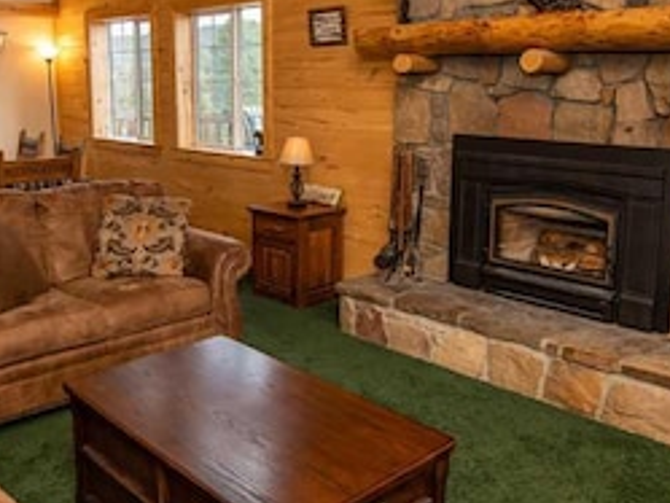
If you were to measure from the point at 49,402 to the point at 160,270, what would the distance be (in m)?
0.80

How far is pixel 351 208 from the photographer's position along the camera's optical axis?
191 inches

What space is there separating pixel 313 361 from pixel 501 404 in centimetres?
98

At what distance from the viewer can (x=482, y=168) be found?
13.3ft

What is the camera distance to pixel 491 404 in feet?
11.1

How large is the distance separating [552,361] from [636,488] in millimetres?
727

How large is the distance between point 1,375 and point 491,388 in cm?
214

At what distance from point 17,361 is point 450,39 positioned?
2.55 metres

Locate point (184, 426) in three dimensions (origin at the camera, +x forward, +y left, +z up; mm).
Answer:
(2157, 430, -490)

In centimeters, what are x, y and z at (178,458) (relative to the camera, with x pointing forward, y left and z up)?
(199, 41, -53)

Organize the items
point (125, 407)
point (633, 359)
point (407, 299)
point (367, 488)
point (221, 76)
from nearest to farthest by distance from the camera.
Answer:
point (367, 488) < point (125, 407) < point (633, 359) < point (407, 299) < point (221, 76)

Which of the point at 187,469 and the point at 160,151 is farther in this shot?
the point at 160,151

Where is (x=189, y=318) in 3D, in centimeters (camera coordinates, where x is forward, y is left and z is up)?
(359, 70, -31)

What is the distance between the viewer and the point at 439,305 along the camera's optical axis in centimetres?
387

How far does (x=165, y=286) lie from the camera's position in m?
3.54

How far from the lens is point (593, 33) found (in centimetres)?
329

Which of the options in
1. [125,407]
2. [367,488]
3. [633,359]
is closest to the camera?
[367,488]

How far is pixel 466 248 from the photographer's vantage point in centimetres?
417

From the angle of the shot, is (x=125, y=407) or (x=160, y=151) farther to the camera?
(x=160, y=151)

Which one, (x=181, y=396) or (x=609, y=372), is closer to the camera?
(x=181, y=396)

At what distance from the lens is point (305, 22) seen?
16.1ft

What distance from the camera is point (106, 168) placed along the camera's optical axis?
7280mm

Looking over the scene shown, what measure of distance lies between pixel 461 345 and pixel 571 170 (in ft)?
3.34
